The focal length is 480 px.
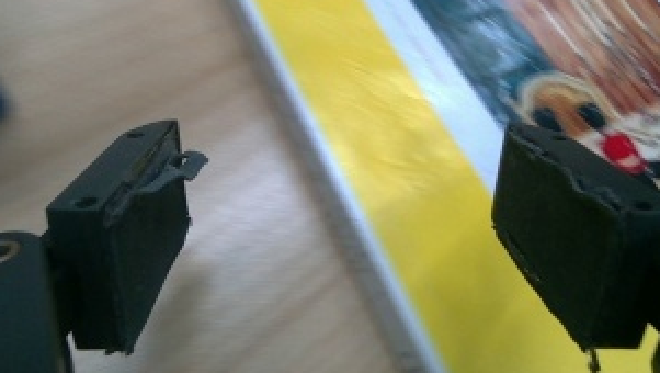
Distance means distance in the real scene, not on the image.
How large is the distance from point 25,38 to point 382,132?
115 millimetres

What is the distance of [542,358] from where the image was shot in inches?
4.76

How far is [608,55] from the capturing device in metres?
0.160

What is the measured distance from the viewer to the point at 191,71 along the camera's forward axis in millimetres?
151

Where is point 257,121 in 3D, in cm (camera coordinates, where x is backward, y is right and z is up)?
(-14.9, -2.3, 2.0)

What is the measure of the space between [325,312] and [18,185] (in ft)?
0.289

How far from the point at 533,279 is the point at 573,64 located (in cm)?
9.7

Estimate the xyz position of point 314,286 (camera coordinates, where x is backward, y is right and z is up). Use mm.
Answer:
(-130, -4, -27)

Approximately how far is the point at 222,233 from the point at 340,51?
2.61 inches

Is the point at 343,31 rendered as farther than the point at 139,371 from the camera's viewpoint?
Yes

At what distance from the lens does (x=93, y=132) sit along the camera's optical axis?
13.4 centimetres

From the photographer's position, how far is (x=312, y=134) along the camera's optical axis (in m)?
0.135

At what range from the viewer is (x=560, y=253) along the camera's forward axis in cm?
8.4

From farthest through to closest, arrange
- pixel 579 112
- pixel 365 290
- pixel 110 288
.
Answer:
pixel 579 112
pixel 365 290
pixel 110 288

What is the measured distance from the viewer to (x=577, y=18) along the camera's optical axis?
0.537 ft

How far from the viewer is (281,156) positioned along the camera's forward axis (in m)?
0.145

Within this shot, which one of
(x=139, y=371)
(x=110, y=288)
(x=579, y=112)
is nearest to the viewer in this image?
(x=110, y=288)

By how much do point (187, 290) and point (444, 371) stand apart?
66 mm

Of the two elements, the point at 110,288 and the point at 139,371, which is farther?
the point at 139,371

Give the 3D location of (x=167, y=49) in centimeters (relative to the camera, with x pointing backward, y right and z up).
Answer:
(-15.2, -5.4, 4.5)

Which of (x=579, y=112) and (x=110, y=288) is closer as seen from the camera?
(x=110, y=288)

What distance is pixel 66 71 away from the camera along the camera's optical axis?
140mm

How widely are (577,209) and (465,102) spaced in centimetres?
7.4
